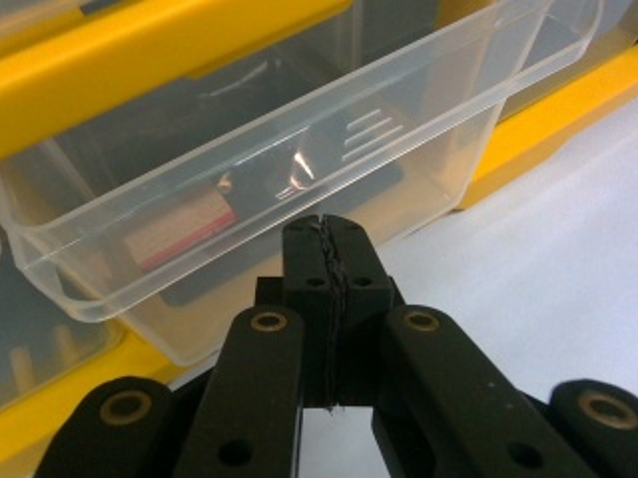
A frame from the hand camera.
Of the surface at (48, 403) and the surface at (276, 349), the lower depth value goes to the surface at (276, 349).
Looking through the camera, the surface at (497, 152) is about 0.172 m away.
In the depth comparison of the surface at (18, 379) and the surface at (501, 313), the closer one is the surface at (18, 379).
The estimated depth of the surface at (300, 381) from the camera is 0.061 m.
